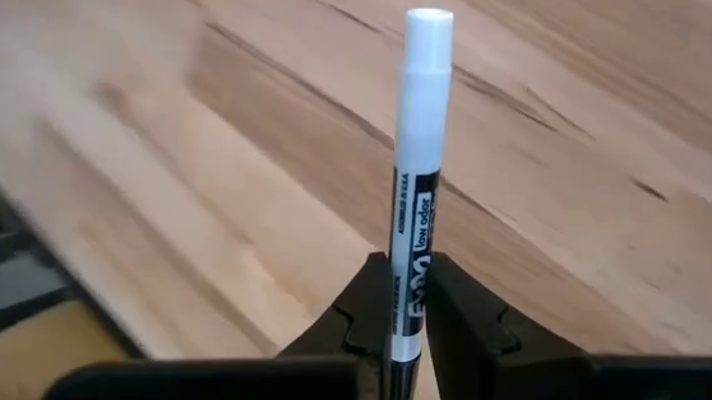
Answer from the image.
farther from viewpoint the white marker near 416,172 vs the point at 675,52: The point at 675,52.
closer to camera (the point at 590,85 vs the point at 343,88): The point at 590,85.
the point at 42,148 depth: 29 centimeters.
